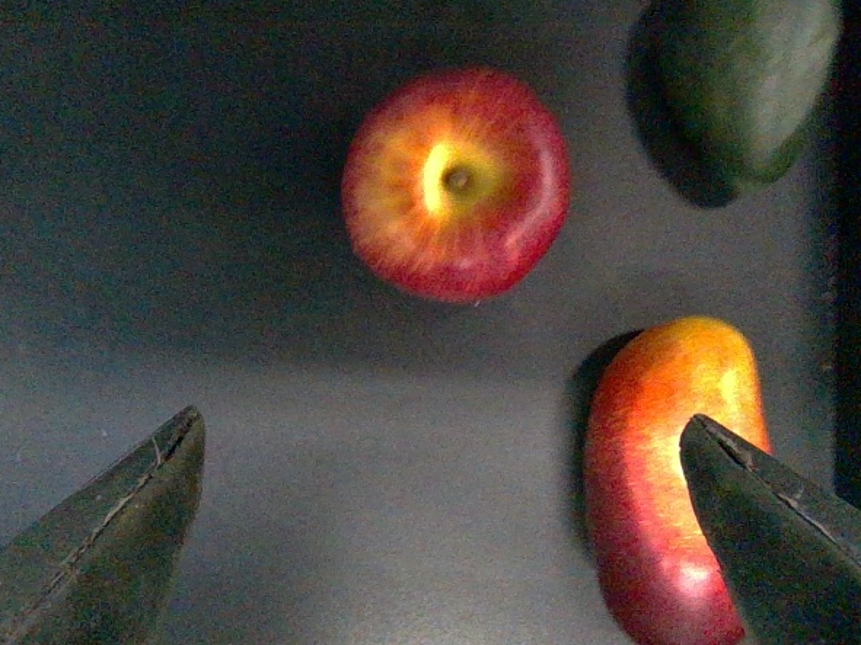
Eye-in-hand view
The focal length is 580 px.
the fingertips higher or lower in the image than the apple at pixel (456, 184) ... lower
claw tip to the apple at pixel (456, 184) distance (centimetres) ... 10.2
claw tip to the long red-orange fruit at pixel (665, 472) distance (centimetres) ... 13.2
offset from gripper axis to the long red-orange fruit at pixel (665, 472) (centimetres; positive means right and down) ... (8.3, 7.8)
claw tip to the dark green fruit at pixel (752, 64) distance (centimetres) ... 19.3
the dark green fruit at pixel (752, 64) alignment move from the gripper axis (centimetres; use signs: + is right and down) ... (12.0, -4.0)
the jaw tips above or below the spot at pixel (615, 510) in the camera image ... above
